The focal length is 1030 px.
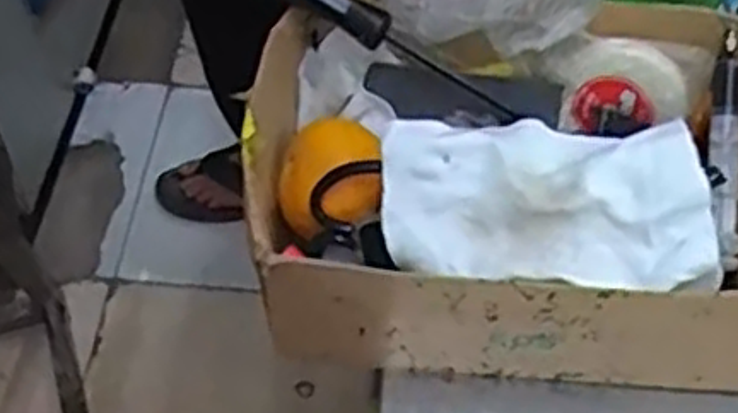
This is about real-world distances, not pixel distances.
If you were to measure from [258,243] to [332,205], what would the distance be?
7.3cm

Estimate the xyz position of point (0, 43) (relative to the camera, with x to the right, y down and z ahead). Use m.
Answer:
(-0.471, -0.209, 1.313)

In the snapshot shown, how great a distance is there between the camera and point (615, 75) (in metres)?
0.59

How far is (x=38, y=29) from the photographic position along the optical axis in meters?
1.36

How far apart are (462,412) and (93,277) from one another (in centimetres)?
97.5

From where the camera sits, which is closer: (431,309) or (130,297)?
(431,309)

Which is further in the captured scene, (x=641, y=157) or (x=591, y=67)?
(x=591, y=67)

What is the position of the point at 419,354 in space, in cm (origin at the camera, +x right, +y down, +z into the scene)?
(2.7, 7.8, 54.4)

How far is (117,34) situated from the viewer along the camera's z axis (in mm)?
1787

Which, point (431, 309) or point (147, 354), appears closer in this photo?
point (431, 309)

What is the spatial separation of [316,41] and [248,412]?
772mm

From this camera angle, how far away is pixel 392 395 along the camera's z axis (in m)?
0.57

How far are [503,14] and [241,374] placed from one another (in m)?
0.87

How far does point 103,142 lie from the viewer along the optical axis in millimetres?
1557

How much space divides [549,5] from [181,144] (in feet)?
3.43

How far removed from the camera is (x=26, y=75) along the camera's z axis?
137.8cm

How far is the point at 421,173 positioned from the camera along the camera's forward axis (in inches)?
20.54

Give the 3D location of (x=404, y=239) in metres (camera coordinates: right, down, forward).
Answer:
(0.018, 0.017, 0.527)

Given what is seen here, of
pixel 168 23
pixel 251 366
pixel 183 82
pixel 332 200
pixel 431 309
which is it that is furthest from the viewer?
pixel 168 23

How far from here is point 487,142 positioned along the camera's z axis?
52.7cm

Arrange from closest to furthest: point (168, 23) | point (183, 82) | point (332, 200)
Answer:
1. point (332, 200)
2. point (183, 82)
3. point (168, 23)

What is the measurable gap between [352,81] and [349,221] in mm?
101

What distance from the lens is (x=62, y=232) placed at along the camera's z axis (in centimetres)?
148.1
